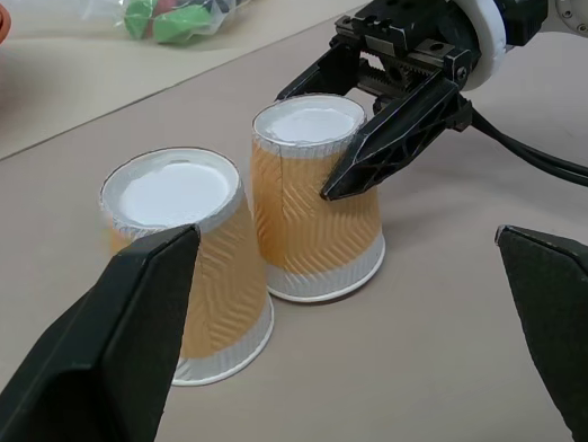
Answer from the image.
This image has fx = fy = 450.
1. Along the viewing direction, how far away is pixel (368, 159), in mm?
183 millimetres
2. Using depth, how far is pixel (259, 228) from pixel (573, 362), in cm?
15 centimetres
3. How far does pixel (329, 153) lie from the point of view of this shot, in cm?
18 centimetres
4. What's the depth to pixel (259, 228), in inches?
8 inches
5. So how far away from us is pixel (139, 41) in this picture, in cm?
48 centimetres
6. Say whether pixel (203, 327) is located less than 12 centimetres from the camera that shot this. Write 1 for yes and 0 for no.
0
